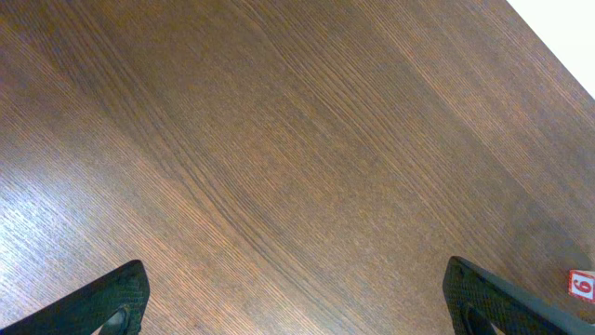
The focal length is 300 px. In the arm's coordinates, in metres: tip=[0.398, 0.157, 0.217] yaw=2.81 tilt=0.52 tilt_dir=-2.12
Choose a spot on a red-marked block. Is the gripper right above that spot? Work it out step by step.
Red-marked block: pixel (581, 285)
Going straight down, the gripper lands at: (270, 211)
Error right in the image ≈ 0.359 m
Error up in the image ≈ -0.085 m
Image right, in the arm's axes = (cos(yaw), sin(yaw)) = (cos(2.81), sin(2.81)) = (-0.946, 0.326)
Image up, in the arm's axes = (-sin(yaw), cos(yaw)) = (-0.326, -0.946)
Move = error right · image right + error up · image up = 0.359 · (-0.946, 0.326) + (-0.085) · (-0.326, -0.946) = (-0.312, 0.197) m
Target = tip + move = (0.398, 0.157) + (-0.312, 0.197) = (0.086, 0.354) m
Distance to move = √((-0.312)² + 0.197²) = 0.369 m
Lined up (within 0.02 m)? 0.369 ≥ 0.02, so no
